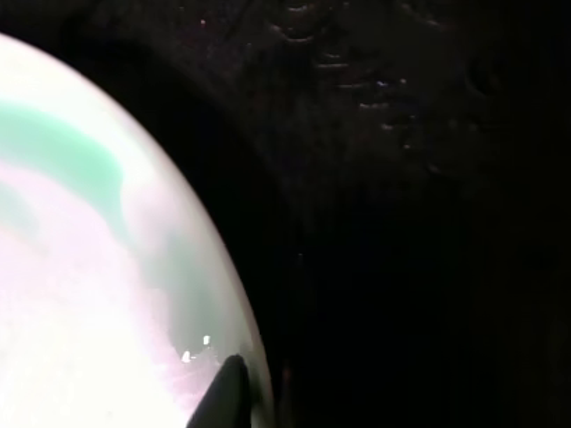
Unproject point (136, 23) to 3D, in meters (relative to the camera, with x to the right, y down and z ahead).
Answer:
(-0.035, -0.045, 0.105)

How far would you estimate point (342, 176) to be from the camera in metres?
0.096

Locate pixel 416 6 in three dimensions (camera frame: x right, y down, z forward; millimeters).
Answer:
(26, -42, 95)

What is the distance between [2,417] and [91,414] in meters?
0.027

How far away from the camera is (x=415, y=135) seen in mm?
94

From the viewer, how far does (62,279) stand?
10.6cm

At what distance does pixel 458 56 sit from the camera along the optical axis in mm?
93

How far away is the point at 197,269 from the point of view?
100 mm

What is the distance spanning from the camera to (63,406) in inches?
4.19

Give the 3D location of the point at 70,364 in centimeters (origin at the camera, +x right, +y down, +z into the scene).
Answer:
(-5.3, 3.7, 10.6)

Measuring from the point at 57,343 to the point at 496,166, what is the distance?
4.19 inches

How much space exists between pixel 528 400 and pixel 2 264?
122 millimetres

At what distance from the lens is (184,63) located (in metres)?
0.103

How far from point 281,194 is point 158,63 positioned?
0.042 m

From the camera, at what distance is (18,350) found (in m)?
0.109

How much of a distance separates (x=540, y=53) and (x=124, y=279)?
3.88 inches

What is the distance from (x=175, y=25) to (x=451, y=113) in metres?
0.064

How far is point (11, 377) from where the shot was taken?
109mm
